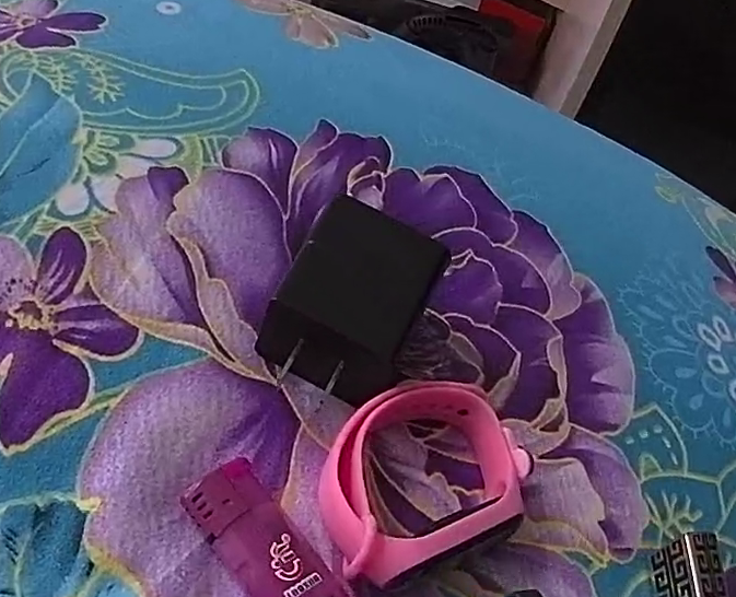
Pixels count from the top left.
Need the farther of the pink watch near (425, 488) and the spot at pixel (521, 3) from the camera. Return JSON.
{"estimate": "spot at pixel (521, 3)"}
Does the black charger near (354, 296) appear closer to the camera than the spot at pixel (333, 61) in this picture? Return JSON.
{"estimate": true}
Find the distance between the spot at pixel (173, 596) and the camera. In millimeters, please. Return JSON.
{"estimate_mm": 136}
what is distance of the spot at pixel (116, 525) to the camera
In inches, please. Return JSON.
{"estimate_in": 5.6}
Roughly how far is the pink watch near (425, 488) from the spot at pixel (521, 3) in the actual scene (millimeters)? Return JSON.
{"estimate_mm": 1365}
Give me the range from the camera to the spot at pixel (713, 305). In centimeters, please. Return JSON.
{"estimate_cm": 28.2}
